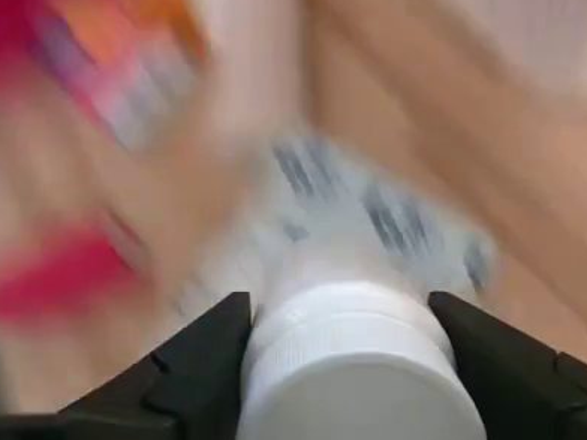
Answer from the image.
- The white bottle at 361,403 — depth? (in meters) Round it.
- The depth is 0.07 meters.
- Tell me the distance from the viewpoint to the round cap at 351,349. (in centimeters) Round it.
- The depth is 7 centimeters.
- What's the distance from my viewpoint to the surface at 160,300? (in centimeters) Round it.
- The camera is 31 centimeters from the surface at 160,300.
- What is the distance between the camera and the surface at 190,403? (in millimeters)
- It's about 62 millimeters away.
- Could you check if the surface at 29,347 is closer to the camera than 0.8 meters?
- Yes.
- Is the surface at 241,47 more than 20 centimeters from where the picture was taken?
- Yes.
